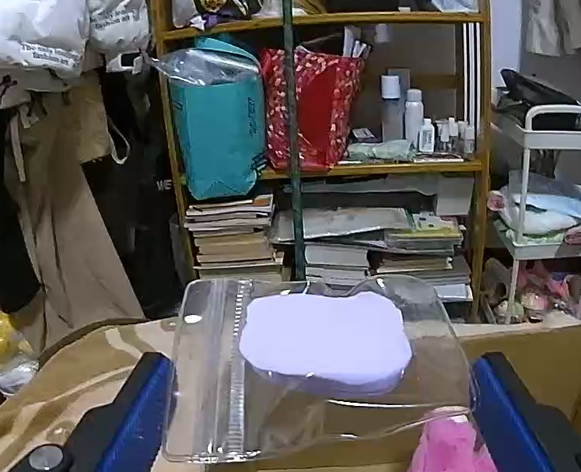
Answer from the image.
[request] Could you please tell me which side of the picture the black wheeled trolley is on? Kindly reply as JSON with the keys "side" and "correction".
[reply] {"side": "right", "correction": "The trolley is white, not black."}
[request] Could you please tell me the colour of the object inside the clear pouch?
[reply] Pale lavender
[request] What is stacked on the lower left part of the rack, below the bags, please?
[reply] A stack of books
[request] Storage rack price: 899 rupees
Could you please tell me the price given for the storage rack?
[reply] The storage rack is priced at 899 rupees.
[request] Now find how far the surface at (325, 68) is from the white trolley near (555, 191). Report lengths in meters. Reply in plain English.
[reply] Just about 0.570 m.
